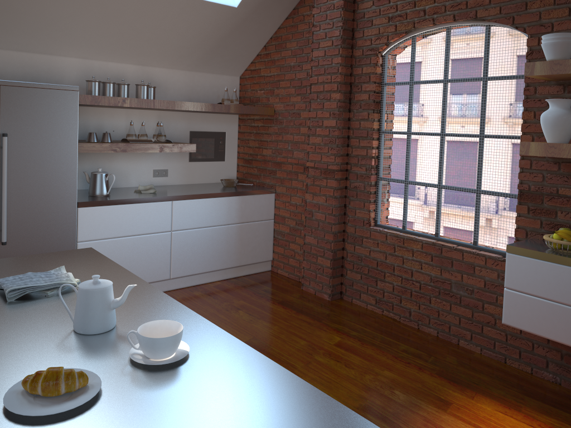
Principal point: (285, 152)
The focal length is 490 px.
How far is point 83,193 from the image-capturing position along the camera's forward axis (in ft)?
14.1

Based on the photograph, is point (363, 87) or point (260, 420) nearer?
point (260, 420)

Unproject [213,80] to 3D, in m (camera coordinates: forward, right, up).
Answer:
(5.38, -0.79, 0.79)

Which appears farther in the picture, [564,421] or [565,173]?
[565,173]

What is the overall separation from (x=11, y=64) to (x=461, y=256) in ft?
12.8

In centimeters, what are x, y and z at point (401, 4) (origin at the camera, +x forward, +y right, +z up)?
(389, 92, 117)

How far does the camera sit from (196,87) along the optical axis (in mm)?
5247

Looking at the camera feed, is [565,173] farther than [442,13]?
No

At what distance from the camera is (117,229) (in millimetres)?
4060

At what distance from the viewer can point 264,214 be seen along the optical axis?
199 inches

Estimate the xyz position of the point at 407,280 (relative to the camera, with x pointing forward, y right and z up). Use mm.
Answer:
(3854, 961, -1008)

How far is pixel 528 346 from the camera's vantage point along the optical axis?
10.3ft

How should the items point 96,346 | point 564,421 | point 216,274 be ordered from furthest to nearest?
point 216,274 → point 564,421 → point 96,346

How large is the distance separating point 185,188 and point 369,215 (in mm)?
1869

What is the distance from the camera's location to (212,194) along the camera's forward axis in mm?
4627

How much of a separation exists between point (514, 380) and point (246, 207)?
2.73 meters

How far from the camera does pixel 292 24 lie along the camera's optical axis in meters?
4.92

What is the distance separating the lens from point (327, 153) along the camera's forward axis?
4351 mm

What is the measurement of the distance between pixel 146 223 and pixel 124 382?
10.5 ft

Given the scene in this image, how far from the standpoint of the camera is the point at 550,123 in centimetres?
277

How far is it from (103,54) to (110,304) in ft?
11.8

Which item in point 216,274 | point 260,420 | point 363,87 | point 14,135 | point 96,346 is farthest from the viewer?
point 216,274

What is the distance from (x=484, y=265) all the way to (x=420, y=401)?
1068mm
